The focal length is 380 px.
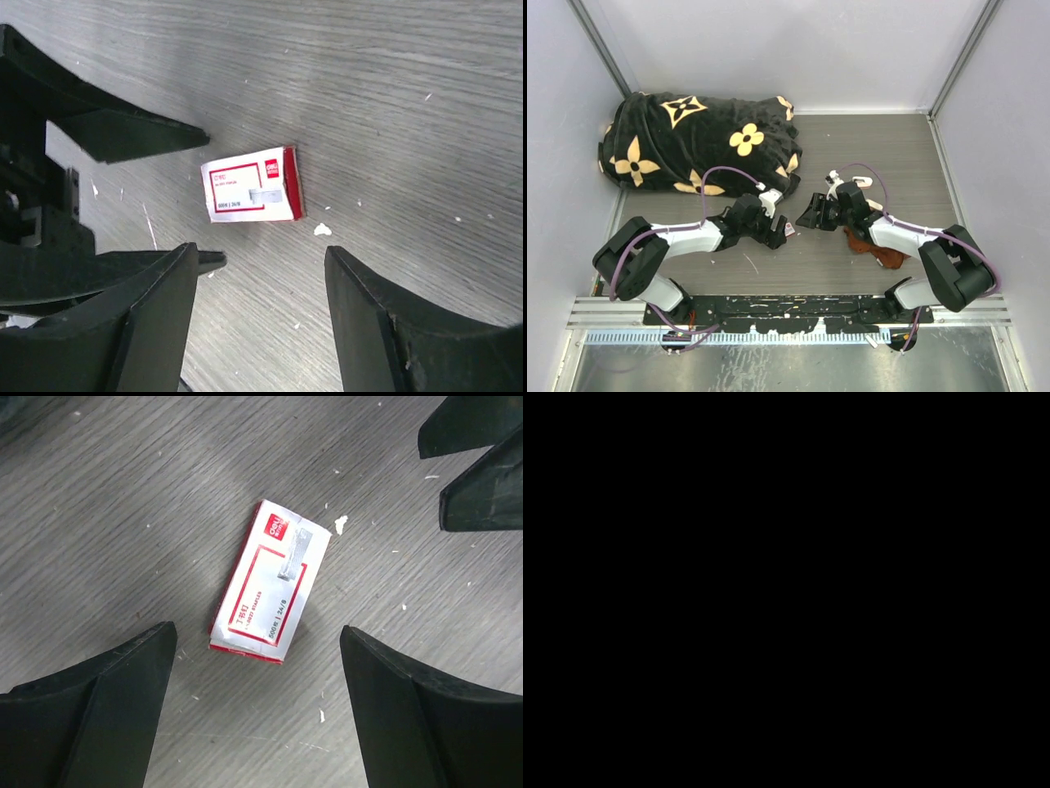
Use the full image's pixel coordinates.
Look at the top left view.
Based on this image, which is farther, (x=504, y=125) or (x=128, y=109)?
(x=128, y=109)

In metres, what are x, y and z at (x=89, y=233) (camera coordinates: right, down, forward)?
(-0.104, 0.023, 0.229)

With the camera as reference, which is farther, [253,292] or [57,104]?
[253,292]

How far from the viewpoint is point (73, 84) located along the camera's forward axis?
0.198 metres

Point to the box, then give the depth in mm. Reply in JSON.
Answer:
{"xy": [252, 188], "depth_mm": 214}

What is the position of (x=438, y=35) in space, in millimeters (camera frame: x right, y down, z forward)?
(70, -63, 148)

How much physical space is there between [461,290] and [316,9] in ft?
0.474

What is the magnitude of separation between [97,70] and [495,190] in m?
0.338

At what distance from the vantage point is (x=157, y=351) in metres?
0.094

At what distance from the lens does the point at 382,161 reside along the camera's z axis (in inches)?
6.71

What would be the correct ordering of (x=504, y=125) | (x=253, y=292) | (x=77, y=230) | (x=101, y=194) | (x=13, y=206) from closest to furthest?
(x=504, y=125)
(x=13, y=206)
(x=77, y=230)
(x=253, y=292)
(x=101, y=194)

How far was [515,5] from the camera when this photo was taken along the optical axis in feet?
0.426

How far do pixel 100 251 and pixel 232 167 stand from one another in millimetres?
247

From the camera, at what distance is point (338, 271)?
0.400 ft

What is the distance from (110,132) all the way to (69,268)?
93mm

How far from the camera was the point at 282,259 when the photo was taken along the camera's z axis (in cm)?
22.0

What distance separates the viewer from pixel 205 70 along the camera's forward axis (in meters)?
0.246

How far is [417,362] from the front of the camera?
0.060 m
